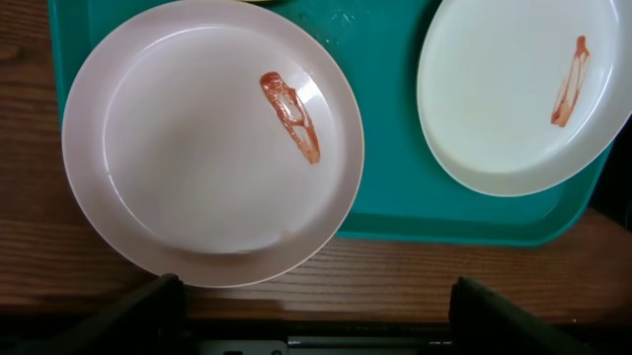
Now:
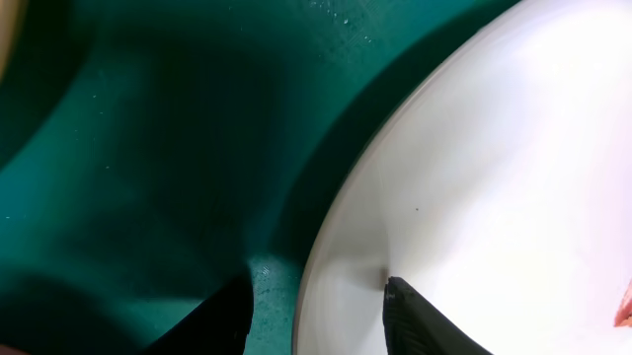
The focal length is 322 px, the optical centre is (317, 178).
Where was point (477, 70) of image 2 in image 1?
out of view
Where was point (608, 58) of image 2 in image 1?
out of view
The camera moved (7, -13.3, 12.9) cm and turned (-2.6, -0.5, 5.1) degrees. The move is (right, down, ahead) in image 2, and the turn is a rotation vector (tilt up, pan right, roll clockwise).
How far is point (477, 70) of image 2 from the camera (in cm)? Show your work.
In image 1: out of view, so can't triangulate
Estimated depth ≈ 8.3 cm
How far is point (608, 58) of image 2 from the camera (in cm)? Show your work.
In image 1: out of view, so can't triangulate
Estimated depth ≈ 8.7 cm
